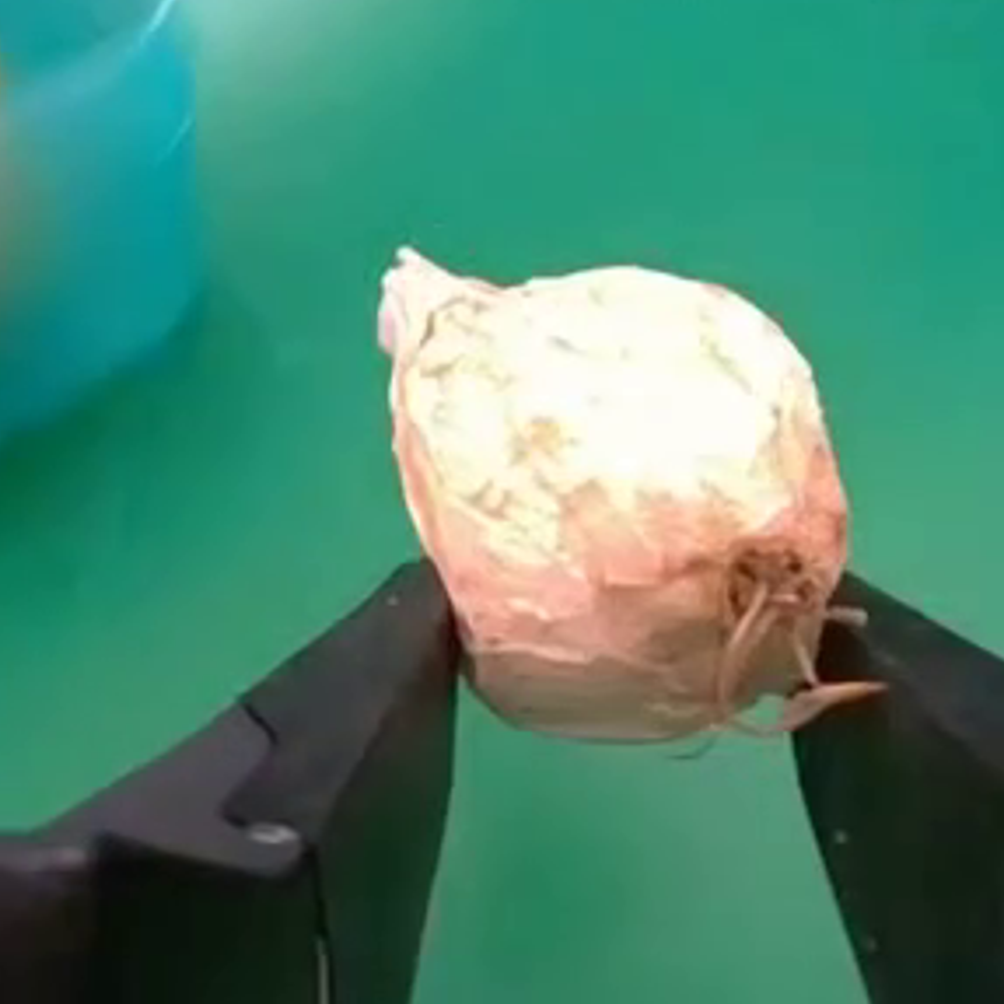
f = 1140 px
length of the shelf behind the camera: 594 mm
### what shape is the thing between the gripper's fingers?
it's roundish, with a pointed tip at one end.

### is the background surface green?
yes, the surface behind everything is green.

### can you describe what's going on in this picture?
a black two-fingered gripper is holding a pale bulb with papery skin and stringy roots. it's over a plain green surface, and part of a blurry blue object shows in the top left corner. the light is strong enough to wash out the top of the bulb.

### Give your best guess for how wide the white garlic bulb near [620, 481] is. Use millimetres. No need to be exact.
34 mm

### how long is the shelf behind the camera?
594 mm

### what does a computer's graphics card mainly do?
it handles drawing the images and video that show up on the screen.

